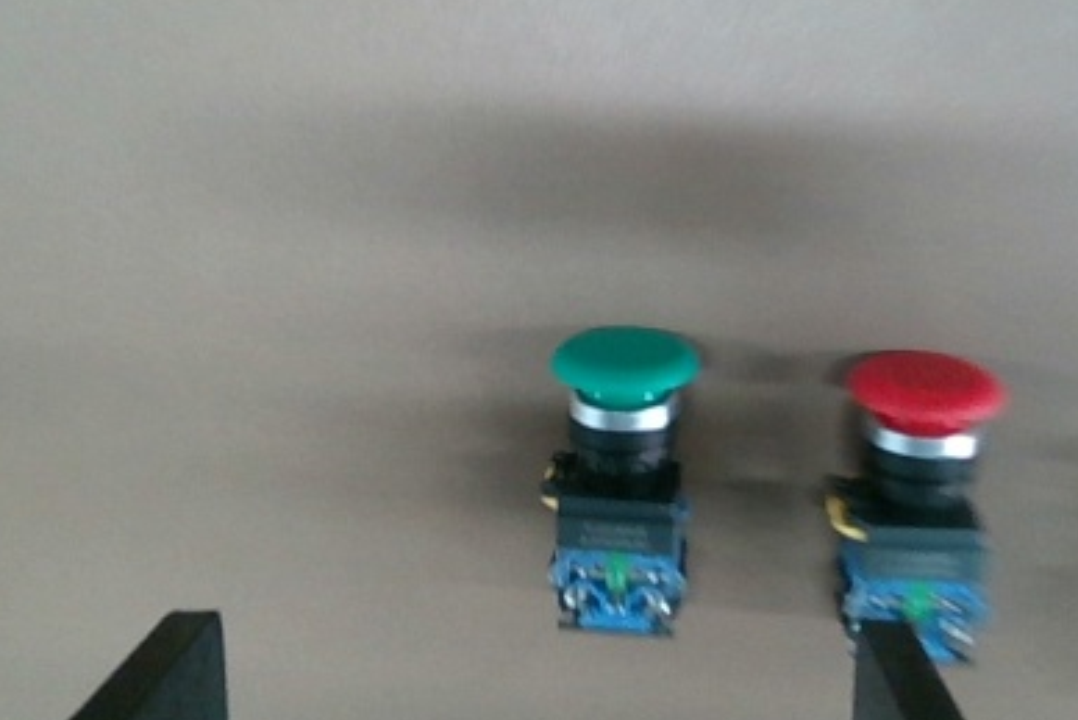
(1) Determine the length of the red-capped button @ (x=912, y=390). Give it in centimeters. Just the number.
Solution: 3.8
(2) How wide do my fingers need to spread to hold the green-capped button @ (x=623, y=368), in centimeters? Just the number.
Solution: 3.7
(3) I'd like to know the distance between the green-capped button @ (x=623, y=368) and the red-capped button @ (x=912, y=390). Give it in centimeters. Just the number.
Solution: 7.4
